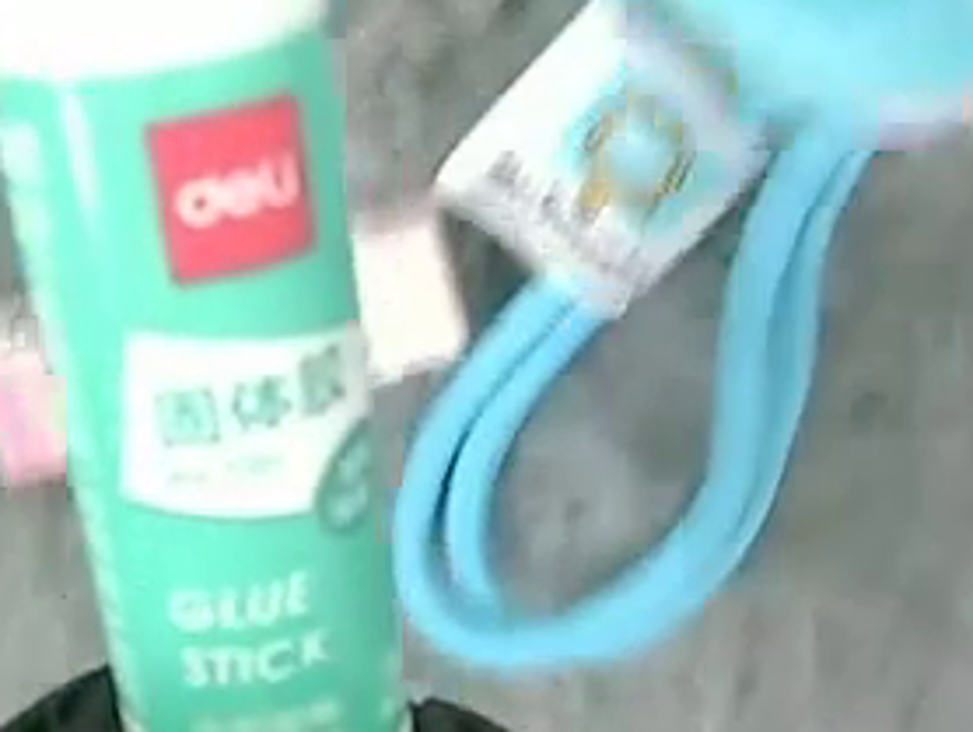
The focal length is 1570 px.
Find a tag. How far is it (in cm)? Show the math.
Location: (614, 152)
Endpoints: (520, 256), (698, 63)
Size in pixels = √((698 − 520)² + (256 − 63)²) = 263 px
Actual size ≈ 3.1 cm
Depth = focal length × actual size / size in pixels = 1570 × 3.1 / 263 = 18.5 cm
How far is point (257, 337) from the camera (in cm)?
9.3
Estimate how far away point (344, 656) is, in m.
0.109
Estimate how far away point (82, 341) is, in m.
0.094
